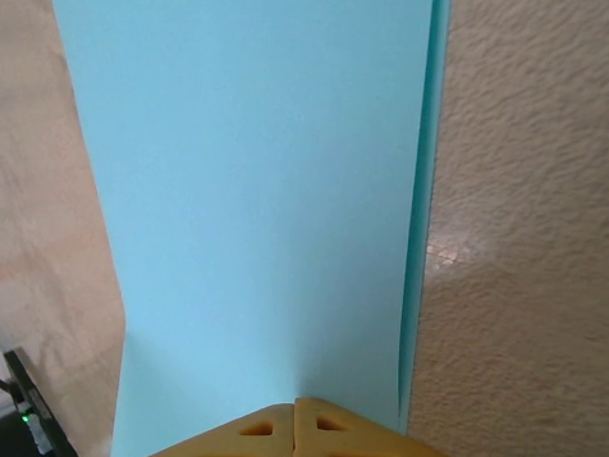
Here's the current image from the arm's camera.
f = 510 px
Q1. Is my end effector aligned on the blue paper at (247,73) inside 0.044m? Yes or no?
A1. No

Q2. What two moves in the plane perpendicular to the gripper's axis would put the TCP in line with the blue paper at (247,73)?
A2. Left: 0.8cm and up: 6.2cm

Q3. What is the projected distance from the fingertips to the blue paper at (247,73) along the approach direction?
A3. ~0.6cm

